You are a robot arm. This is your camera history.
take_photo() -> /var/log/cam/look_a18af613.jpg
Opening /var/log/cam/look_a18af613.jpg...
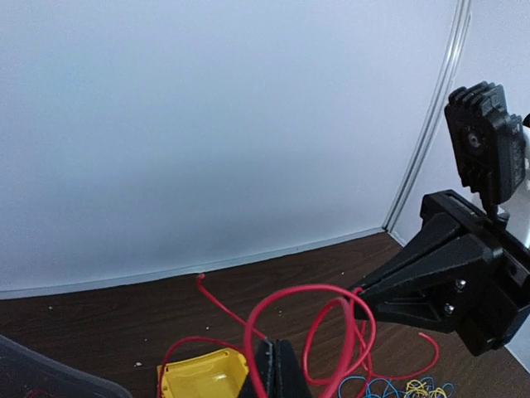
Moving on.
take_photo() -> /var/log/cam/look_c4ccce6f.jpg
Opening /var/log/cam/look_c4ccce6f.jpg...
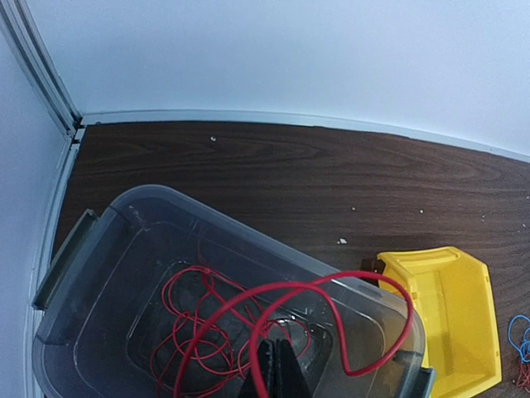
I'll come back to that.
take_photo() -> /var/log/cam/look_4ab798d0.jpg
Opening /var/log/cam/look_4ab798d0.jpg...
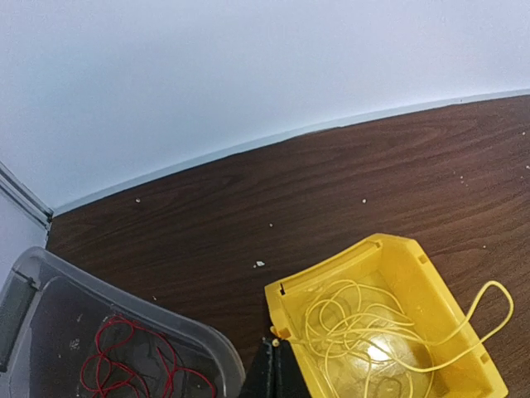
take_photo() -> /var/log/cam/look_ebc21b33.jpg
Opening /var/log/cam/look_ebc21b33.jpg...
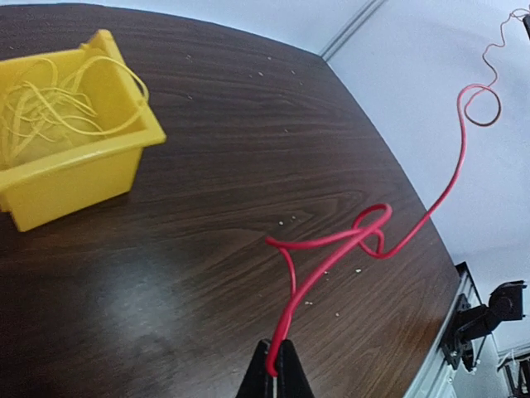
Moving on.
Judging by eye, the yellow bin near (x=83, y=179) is 153 mm from the camera.
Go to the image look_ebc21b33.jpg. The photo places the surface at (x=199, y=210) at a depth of 253 mm.
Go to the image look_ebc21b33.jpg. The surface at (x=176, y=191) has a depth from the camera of 248 mm.
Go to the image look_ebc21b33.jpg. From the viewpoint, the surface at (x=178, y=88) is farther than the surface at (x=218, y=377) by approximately 131 mm.
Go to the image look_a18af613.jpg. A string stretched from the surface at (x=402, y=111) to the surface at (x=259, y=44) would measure 420 mm.
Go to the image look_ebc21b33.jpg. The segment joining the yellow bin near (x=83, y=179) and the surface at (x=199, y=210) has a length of 117 mm.
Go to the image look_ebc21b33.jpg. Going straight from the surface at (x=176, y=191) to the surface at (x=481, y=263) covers 713 mm.
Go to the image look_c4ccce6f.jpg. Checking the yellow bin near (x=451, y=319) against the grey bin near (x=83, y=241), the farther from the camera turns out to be the yellow bin.
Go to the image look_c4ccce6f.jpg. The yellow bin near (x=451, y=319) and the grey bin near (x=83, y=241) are 408 mm apart.
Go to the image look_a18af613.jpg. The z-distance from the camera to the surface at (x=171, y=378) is 334 mm.
